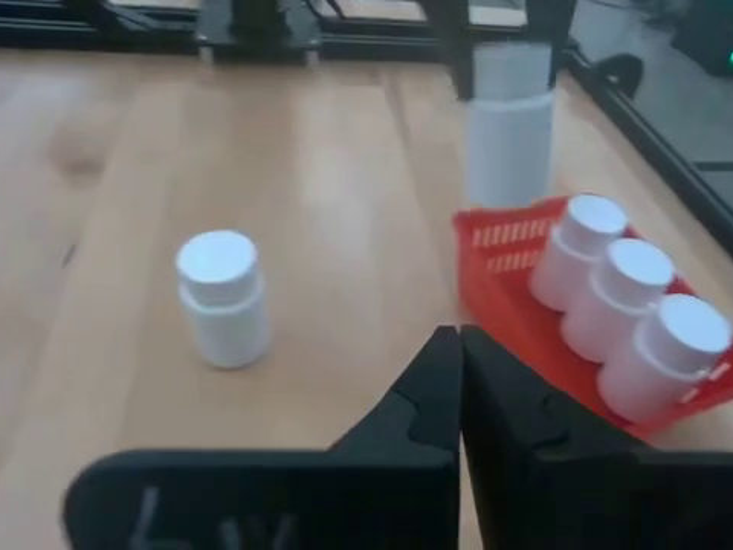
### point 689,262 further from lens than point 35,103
Nope.

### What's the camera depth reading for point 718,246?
37.9 centimeters.

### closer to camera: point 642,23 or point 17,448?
Point 17,448.

